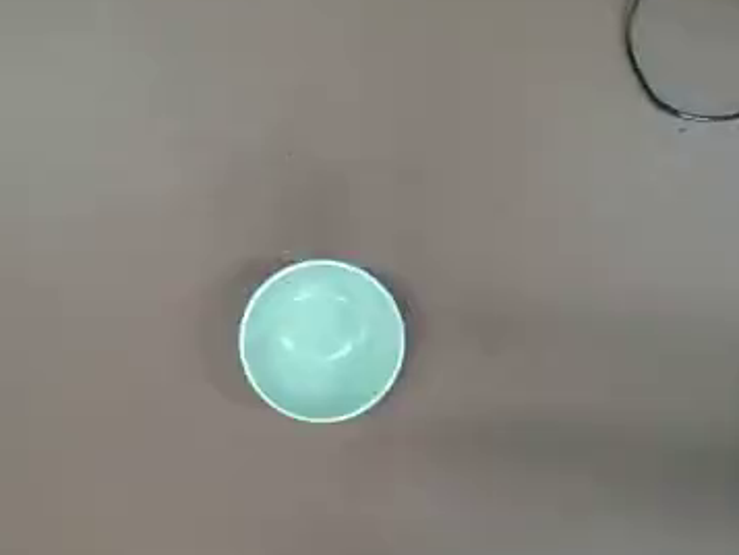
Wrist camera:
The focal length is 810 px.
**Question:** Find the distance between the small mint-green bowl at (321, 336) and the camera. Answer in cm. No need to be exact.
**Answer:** 62 cm

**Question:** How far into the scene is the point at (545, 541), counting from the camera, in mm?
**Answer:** 670 mm

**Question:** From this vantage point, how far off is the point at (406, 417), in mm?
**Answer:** 650 mm

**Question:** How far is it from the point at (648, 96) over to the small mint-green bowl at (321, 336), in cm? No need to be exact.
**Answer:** 31 cm

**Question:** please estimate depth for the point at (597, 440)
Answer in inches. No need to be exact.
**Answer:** 26 in

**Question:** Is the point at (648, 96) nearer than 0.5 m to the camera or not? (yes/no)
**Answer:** No

